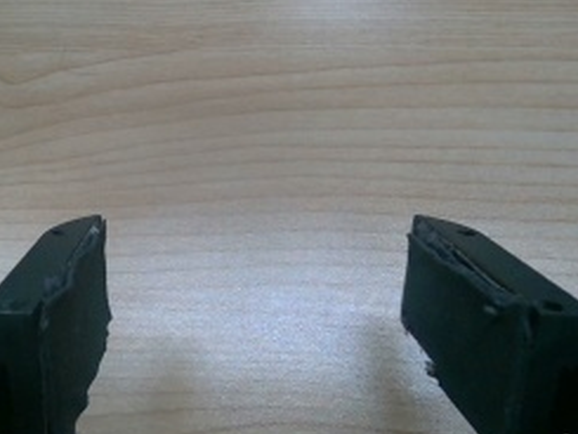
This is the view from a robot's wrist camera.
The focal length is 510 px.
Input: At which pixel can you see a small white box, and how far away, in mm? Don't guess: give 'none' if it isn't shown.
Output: none
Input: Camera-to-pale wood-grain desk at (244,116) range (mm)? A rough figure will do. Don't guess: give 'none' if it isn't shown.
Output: 164 millimetres
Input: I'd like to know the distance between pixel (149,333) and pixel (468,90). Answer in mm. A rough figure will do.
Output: 121 millimetres
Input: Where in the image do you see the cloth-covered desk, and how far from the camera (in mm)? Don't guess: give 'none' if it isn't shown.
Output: none
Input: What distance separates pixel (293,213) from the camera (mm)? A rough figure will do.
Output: 149 millimetres
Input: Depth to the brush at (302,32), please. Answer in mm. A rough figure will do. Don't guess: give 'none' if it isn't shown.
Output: none
